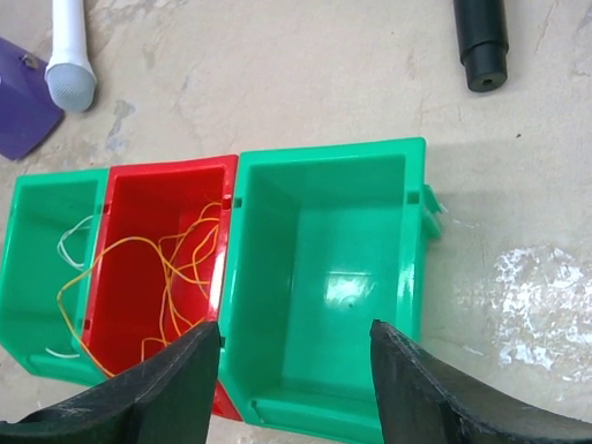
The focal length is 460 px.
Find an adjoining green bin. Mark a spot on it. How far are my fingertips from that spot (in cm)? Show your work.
Where the fingertips would meet: pixel (292, 332), depth ≈ 14.9 cm
Adjoining green bin: pixel (335, 224), depth ≈ 34.4 cm
Forward = object depth - fingertip depth = 34.4 - 14.9 = 19.5 cm
Right of the fingertips ≈ 3.1 cm
Down from the fingertips ≈ -5.9 cm
Distance = √(forward² + right² + down²) = √(19.5² + 3.1² + (-5.9)²) = 20.6 cm
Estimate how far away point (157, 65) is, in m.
0.464
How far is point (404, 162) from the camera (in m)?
0.253
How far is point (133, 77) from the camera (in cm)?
47.8
